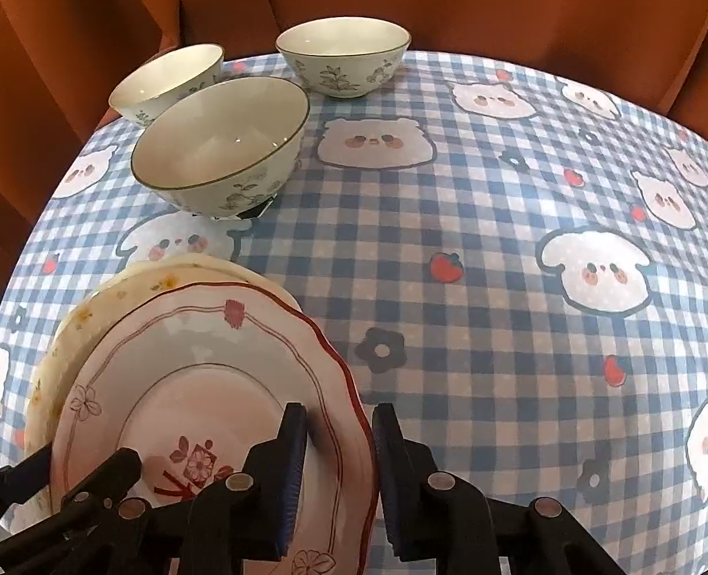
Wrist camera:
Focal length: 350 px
I'd like the distance from the camera to the spot at pixel (60,345). Use centimetres.

16.6 centimeters.

Please tell me the depth of the spot at pixel (235,531) as seen from the camera. Use centimetres.

6.1 centimeters.

From this vantage point, how far off is the spot at pixel (218,188)? Use centimetres.

18.5 centimeters.

Need depth of the spot at pixel (433,303) from the camera. Use centimetres.

22.0 centimeters.

At what distance from the camera does the spot at pixel (60,478) appear? Use centimetres.

11.8 centimeters.

Could you estimate how far the spot at pixel (331,500) is from the camera? Use centimetres.

10.1 centimeters.

